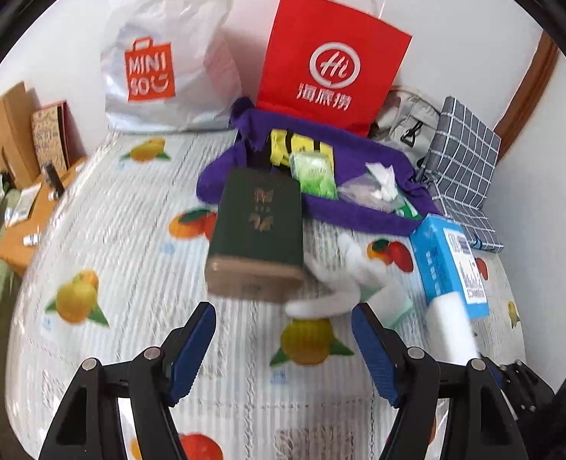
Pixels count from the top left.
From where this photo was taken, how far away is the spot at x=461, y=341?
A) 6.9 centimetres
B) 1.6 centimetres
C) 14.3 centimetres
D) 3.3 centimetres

C)

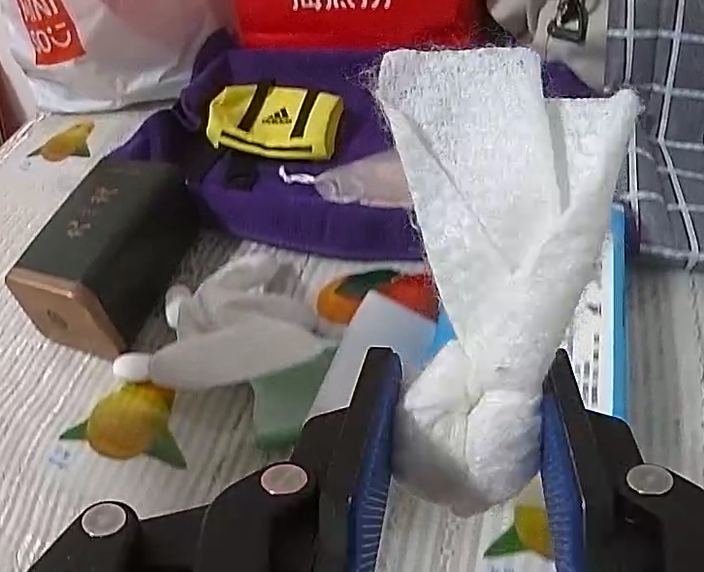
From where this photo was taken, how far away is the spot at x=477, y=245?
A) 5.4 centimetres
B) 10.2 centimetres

B)

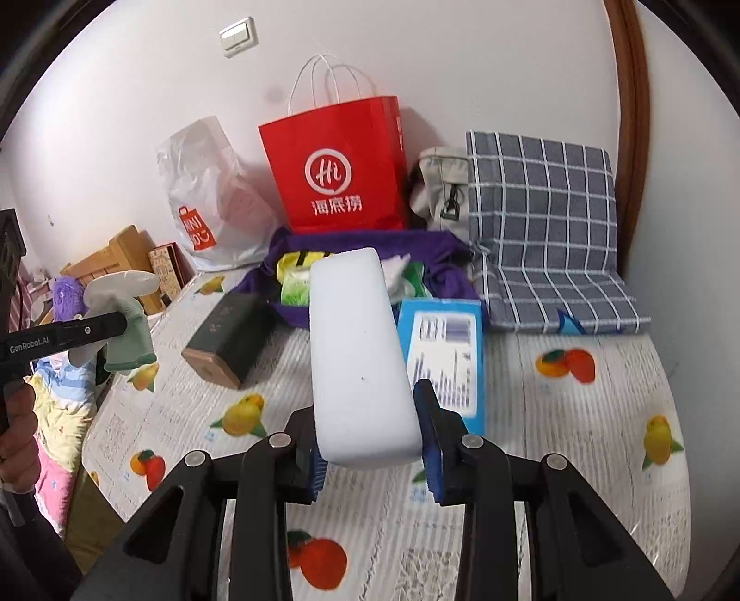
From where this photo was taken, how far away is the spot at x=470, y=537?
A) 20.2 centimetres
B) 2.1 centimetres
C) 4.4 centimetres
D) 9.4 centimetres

C)

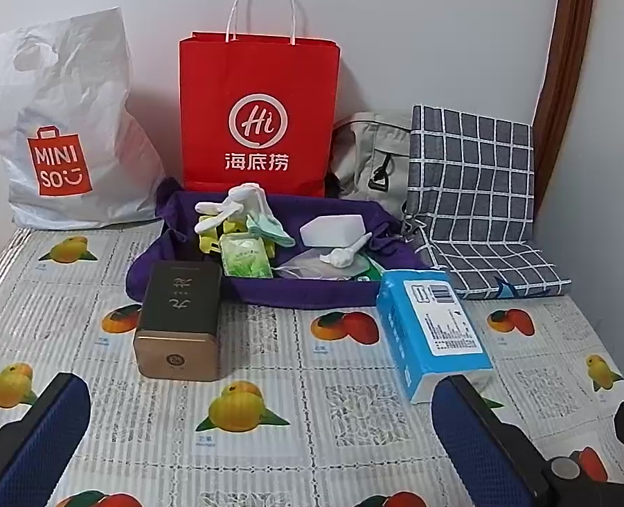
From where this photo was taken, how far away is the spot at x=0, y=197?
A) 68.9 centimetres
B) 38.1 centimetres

A)

